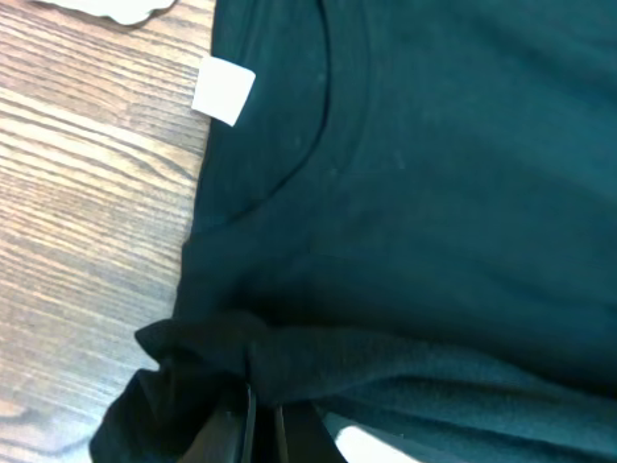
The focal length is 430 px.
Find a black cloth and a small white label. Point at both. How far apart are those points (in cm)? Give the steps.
Black cloth: pixel (434, 284), depth ≈ 22.5 cm
Small white label: pixel (227, 79), depth ≈ 20.9 cm
Gap across the image ≈ 14.8 cm
Depth gap = 22.5 − 20.9 = 1.6 cm
Distance = √(gap across the image² + depth gap²) = √(14.8² + 1.6²) = 14.9 cm
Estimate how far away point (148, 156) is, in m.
0.222
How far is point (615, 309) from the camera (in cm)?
22.6
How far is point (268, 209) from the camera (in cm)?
21.8
